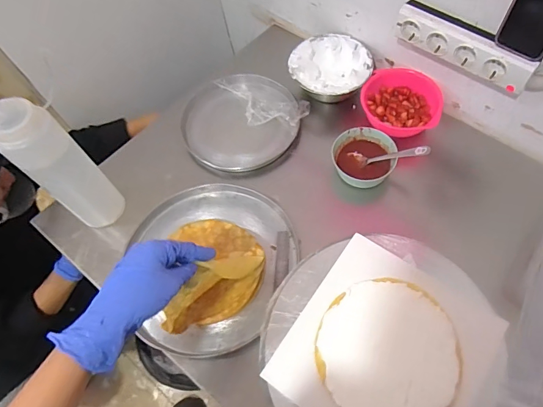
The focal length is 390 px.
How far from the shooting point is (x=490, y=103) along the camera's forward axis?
0.679 metres

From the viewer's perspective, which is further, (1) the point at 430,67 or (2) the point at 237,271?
(1) the point at 430,67

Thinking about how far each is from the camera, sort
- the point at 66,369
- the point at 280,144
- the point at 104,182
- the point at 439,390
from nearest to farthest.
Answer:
the point at 66,369 < the point at 439,390 < the point at 104,182 < the point at 280,144

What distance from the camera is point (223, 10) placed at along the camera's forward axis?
105.4 centimetres

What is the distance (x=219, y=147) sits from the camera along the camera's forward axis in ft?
2.670

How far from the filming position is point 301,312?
488 millimetres

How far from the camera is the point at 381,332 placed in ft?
1.505

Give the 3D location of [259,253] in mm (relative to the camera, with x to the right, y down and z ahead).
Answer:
(-16, 74, 596)

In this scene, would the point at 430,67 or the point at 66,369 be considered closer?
the point at 66,369

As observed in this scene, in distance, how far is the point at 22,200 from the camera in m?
0.856

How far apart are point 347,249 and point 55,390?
0.335 meters

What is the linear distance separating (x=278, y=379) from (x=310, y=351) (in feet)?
0.153

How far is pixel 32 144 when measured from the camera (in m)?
0.546

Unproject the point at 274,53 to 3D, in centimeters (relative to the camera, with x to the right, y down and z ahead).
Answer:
(1.0, -34.2, 89.0)

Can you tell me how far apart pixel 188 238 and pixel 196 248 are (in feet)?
0.718

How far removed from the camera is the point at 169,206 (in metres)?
0.729

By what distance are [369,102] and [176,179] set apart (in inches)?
15.89

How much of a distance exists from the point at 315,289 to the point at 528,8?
84.7 cm

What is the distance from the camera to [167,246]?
0.424 m

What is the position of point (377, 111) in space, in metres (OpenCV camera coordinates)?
(0.211, -0.182, 0.759)

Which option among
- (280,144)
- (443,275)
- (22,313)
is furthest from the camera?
(22,313)

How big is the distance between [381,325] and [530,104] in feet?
1.562
